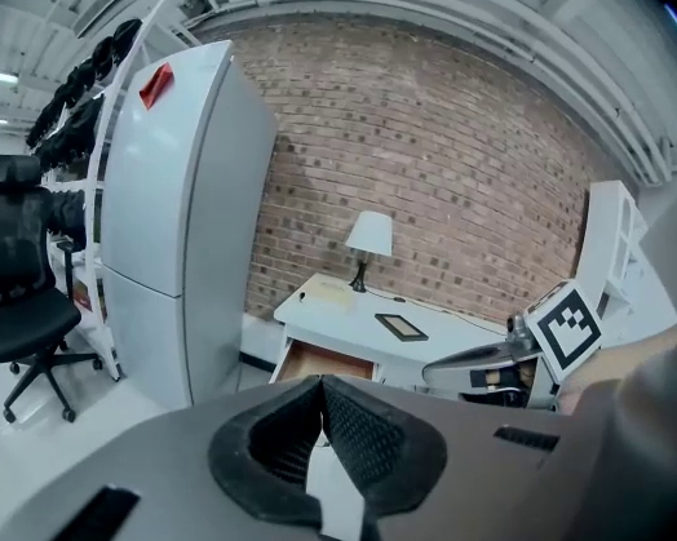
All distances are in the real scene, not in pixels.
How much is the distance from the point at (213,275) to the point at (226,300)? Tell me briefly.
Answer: About 19.7 centimetres apart.
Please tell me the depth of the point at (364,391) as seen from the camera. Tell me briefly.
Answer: Around 8.4 centimetres.
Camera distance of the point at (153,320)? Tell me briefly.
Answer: It's 52.0 centimetres away.
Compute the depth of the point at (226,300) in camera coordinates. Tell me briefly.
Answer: It's 85.3 centimetres away.
